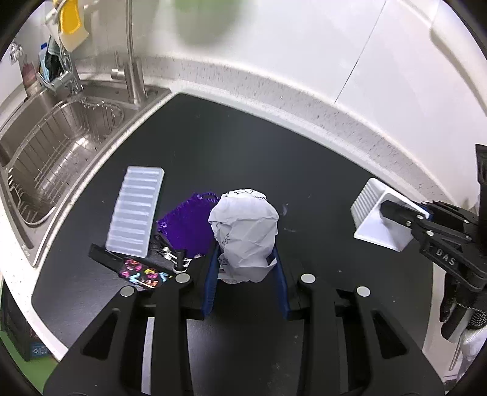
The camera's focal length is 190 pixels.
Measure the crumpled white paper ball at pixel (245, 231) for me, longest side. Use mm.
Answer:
57 millimeters.
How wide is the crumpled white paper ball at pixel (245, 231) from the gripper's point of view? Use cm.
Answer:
3.7 centimeters.
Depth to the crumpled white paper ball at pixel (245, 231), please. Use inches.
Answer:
4.1 inches.
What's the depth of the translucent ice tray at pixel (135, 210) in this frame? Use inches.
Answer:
7.1 inches.
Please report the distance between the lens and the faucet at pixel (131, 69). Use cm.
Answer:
23.0 centimeters.
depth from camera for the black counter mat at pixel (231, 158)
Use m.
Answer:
0.253 meters.
